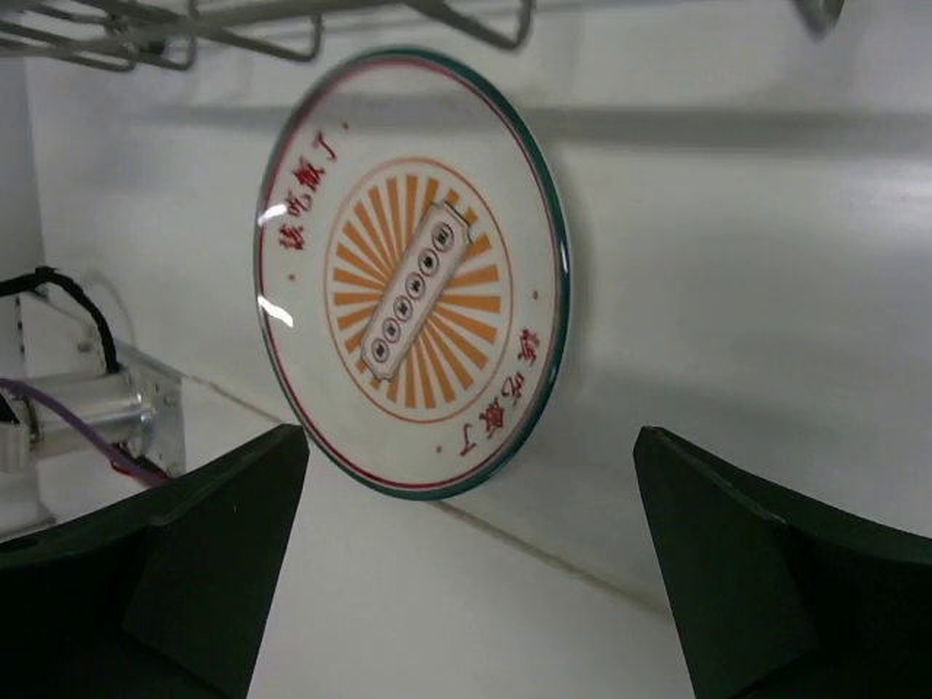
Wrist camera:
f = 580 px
Sideways move to line up with the plate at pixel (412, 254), please. [cm]
left: 2.5 centimeters
how far ahead of the gripper tips is the plate along its axis
[cm]
roughly 12.5 centimeters
